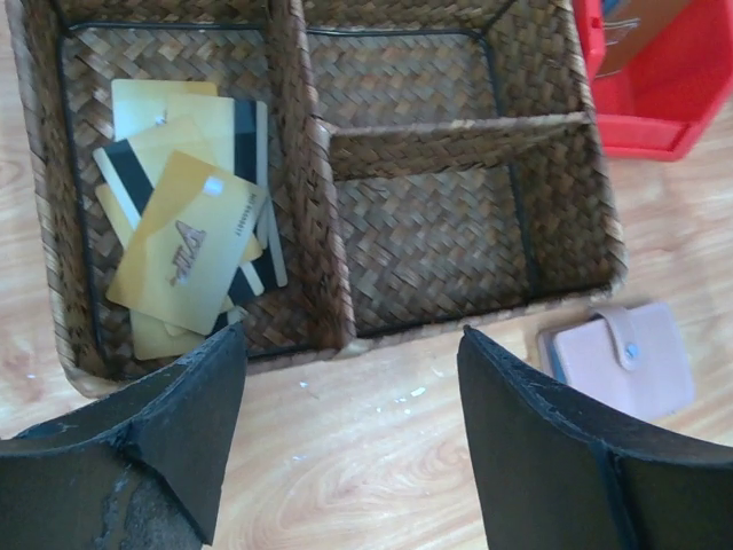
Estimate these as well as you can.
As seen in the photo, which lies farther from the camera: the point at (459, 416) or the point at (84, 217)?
point at (459, 416)
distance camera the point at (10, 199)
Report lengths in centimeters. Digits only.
24.1
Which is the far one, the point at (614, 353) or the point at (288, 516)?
point at (614, 353)
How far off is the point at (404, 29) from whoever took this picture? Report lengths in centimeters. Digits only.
31.5
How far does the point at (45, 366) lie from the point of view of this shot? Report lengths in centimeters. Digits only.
23.7
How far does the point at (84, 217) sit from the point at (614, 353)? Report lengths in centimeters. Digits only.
32.7
